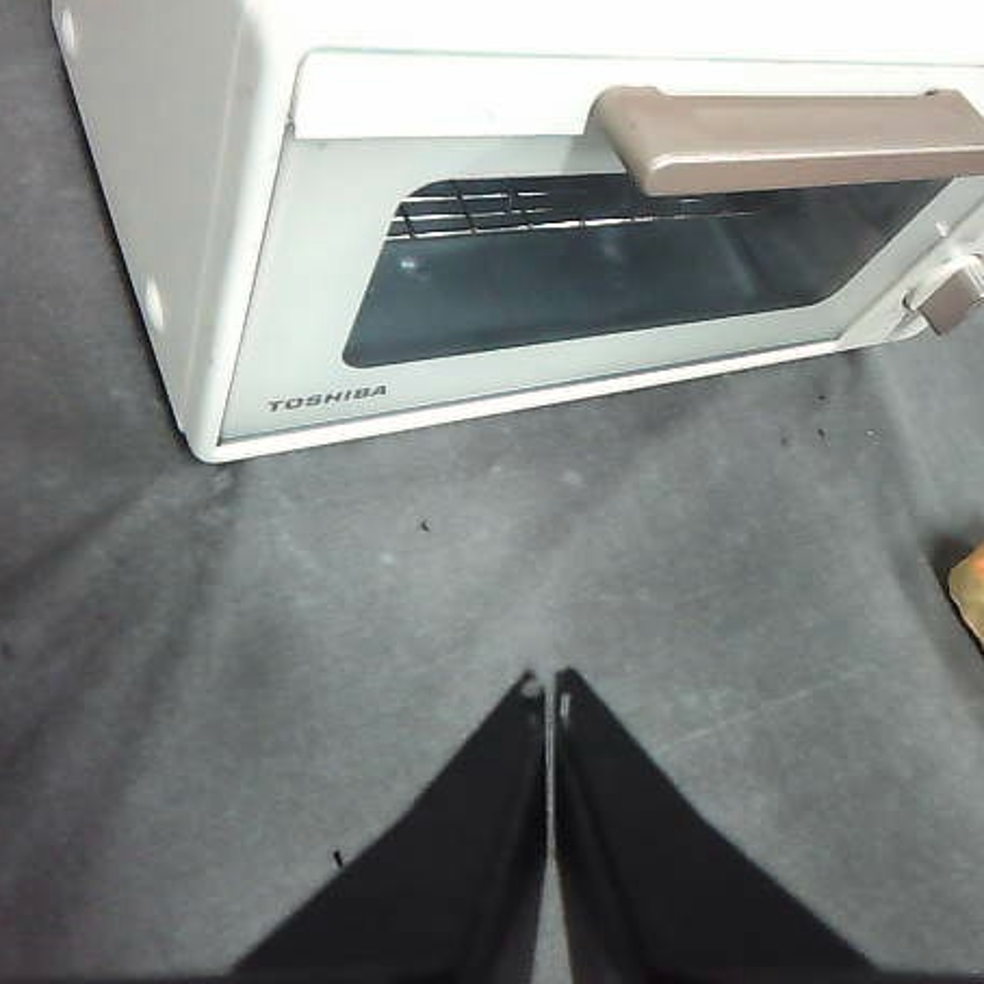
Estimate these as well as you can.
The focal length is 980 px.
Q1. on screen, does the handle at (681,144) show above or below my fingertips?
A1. above

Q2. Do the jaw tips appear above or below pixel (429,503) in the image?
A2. below

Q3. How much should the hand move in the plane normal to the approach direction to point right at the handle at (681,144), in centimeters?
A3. 3.0 cm right; 6.0 cm up

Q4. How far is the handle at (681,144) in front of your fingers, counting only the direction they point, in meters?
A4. about 0.146 m

